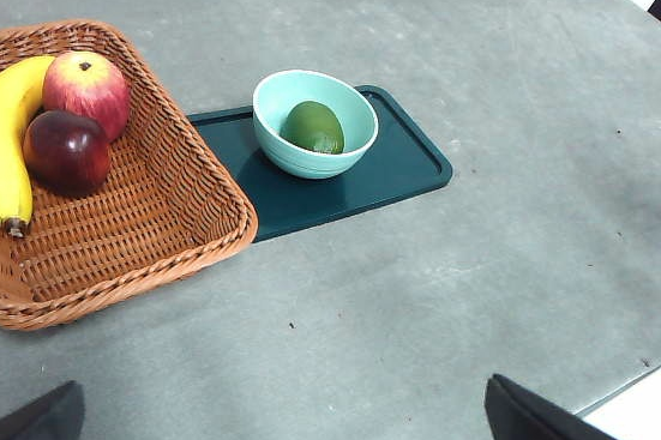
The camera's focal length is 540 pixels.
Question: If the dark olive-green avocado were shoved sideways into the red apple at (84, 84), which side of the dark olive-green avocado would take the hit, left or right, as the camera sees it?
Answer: left

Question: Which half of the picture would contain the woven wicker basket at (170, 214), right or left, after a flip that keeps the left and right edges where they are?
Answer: left

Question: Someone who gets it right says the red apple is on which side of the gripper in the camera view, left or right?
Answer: left

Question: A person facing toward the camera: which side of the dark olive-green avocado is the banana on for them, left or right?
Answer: right

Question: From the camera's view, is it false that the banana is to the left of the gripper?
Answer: no

